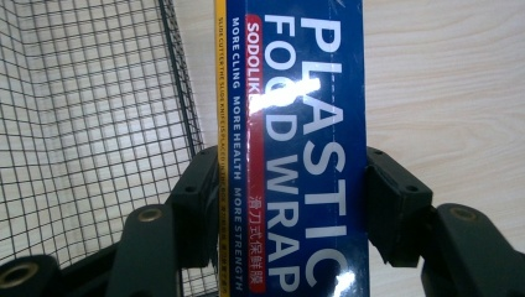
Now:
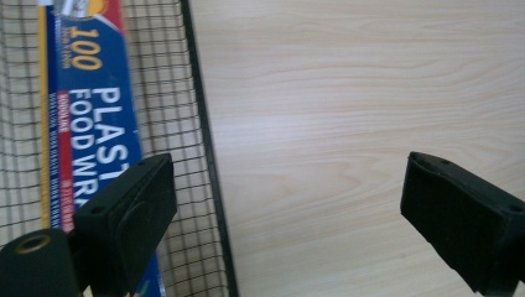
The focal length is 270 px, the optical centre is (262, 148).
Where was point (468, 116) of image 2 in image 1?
[509, 81]
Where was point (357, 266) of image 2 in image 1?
hidden
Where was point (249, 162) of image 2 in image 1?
hidden
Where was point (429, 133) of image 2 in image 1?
[452, 104]
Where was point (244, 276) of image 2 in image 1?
hidden
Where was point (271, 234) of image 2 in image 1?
hidden
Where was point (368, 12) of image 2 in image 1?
out of view
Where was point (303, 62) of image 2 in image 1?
hidden
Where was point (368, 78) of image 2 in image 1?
[378, 47]
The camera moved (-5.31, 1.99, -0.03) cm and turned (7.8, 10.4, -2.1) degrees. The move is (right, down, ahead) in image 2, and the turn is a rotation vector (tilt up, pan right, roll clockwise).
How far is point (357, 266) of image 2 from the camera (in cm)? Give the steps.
Match in image 1: hidden, so can't triangulate
Estimated depth ≈ 27.8 cm
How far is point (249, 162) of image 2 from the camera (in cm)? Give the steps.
Match in image 1: hidden, so can't triangulate
Estimated depth ≈ 26.5 cm
